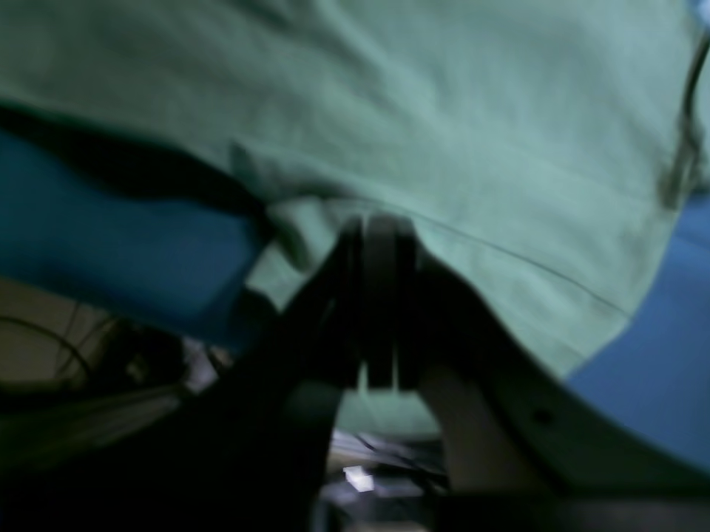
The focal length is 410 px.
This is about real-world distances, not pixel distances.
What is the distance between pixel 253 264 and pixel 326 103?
10.0 cm

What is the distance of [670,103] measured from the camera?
298 millimetres

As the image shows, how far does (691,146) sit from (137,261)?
0.385m

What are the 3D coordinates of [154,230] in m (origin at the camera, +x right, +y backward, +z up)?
(-0.099, -0.210, 0.018)

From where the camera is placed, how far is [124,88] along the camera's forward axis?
8.42 inches

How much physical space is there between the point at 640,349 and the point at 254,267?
9.35 inches

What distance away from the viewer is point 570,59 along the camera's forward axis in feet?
0.935

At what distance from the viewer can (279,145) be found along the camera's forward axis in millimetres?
221

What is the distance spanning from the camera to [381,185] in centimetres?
22.6

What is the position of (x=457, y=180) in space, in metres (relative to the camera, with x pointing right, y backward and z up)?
(0.062, -0.239, 0.051)

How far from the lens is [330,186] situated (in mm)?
220

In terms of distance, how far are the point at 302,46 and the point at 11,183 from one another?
0.161 metres

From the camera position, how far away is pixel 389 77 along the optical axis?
246 mm

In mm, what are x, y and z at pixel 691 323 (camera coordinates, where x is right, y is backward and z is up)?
(225, -252, -38)

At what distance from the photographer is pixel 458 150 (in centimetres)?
24.5

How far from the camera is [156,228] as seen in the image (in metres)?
0.211

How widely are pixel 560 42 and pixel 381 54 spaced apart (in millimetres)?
145

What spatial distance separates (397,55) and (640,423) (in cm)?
26.9

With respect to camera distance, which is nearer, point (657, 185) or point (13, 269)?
point (13, 269)
